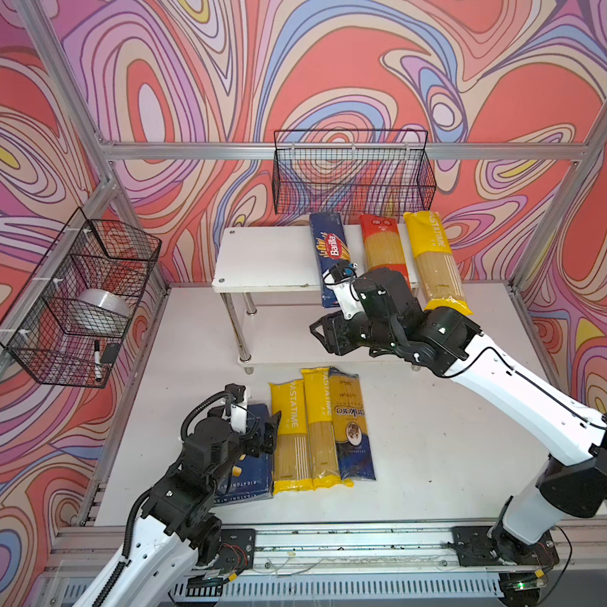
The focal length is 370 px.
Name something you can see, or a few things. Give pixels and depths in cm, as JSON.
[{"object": "blue Ankara spaghetti bag", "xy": [354, 461], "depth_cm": 83.9}, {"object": "silver tape roll", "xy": [114, 302], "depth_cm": 75.0}, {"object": "blue Barilla rigatoni box", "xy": [251, 476], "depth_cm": 77.7}, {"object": "white two-tier shelf", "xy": [251, 261], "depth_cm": 78.8}]
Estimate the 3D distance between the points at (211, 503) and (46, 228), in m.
0.630
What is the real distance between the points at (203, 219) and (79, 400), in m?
0.574
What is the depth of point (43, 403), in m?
0.744
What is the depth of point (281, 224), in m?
1.112
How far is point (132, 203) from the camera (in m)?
1.030
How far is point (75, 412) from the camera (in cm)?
83.7
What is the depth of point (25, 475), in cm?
69.0
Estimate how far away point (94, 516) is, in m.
0.798
